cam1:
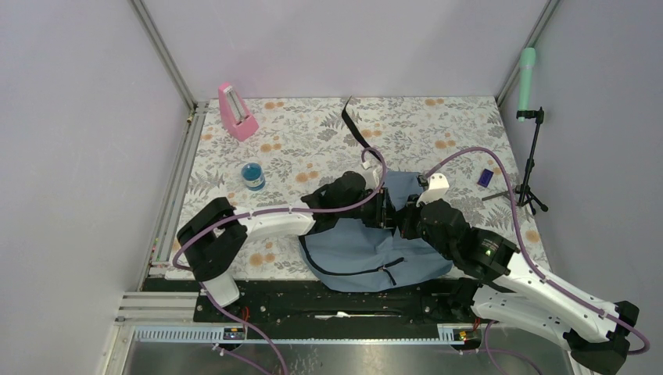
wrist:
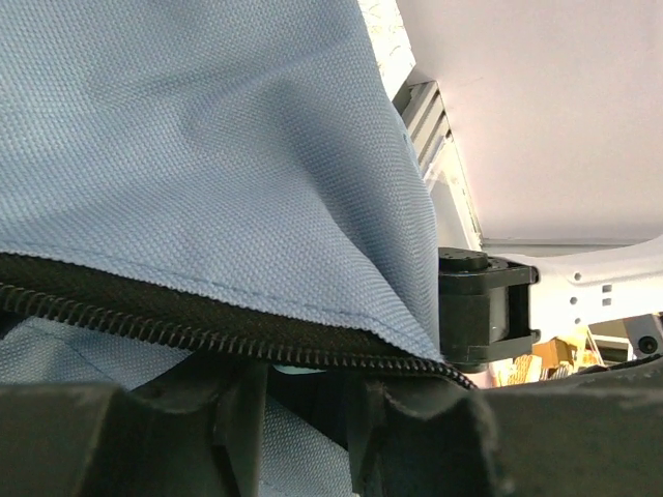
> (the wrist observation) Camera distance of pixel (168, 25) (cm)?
Approximately 10.4cm.
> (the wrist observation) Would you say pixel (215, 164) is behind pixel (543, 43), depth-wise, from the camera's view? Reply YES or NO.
NO
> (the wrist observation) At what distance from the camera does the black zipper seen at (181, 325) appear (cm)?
Estimated at 8.0cm.
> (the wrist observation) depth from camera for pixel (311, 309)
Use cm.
That's 8.9cm.
